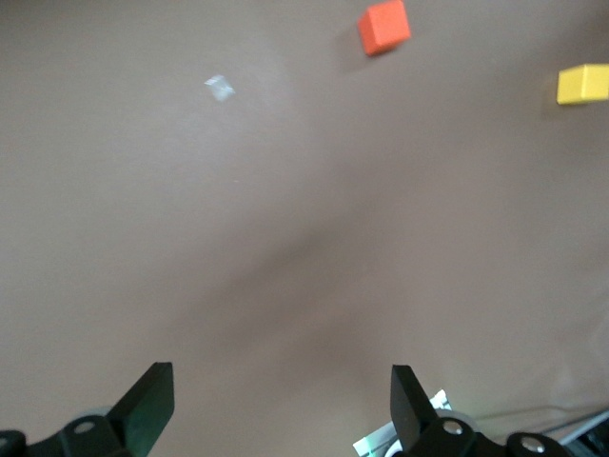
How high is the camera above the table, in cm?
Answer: The camera is at 56.0 centimetres.
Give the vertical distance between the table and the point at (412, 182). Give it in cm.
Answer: Its height is 0.0 centimetres.
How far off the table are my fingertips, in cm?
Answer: I'd estimate 41.1 centimetres.
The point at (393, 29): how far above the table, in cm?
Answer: Its height is 4.5 centimetres.
